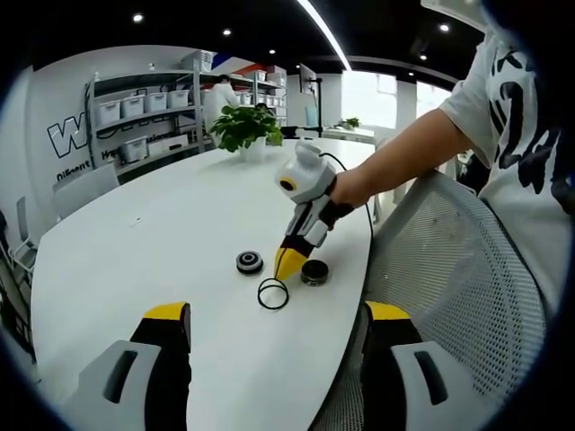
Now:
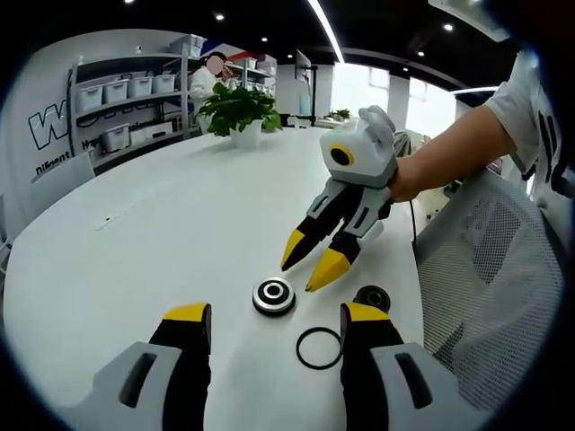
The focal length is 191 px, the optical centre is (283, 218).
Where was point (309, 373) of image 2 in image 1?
[261, 310]
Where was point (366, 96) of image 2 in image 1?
[374, 103]
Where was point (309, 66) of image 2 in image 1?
[314, 79]
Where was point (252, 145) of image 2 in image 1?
[258, 160]
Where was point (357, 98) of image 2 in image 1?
[366, 105]
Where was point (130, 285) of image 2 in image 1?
[158, 260]
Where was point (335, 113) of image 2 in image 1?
[345, 122]
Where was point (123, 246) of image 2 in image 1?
[152, 237]
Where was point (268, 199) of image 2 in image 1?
[260, 205]
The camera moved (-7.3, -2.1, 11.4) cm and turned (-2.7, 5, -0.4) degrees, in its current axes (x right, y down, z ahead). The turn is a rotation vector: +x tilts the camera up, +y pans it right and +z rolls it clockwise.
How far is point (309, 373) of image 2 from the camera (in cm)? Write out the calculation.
Same point in image 1: (261, 310)
Lens distortion: too large to triangulate
Depth by eye ≈ 12.4 cm
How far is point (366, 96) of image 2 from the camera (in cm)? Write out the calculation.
Same point in image 1: (374, 103)
Lens distortion: too large to triangulate
Depth by eye ≈ 418.6 cm
